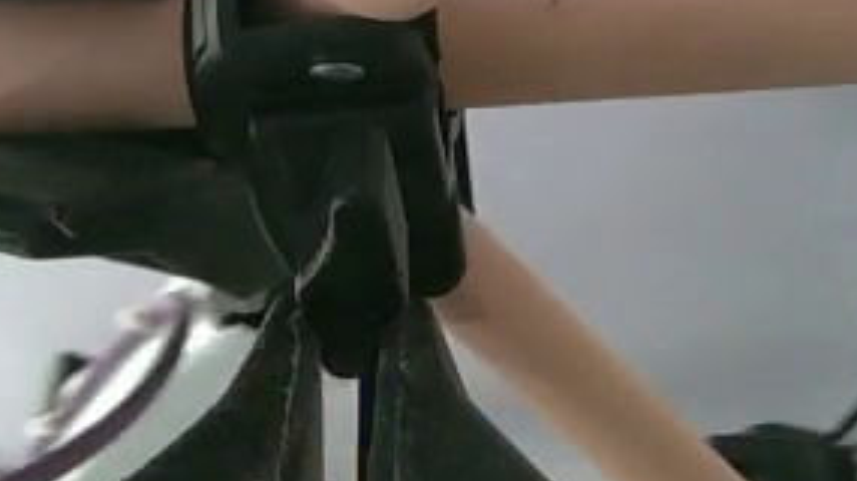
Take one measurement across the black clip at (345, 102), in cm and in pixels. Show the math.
True size ~ 2.7 cm
Edges: (231, 164), (438, 54)
Size in the image = sqrt((438 - 231)**2 + (164 - 54)**2) = 234 px
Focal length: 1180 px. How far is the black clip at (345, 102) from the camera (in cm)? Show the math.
Depth = focal length * true size / size in the image = 1180 * 2.7 / 234 = 13.6 cm
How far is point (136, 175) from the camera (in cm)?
14.6
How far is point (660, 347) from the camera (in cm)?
86.7
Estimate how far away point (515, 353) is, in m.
0.156
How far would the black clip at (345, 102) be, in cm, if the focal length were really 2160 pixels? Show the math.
Depth = focal length * true size / size in the image = 2160 * 2.7 / 234 = 24.9 cm
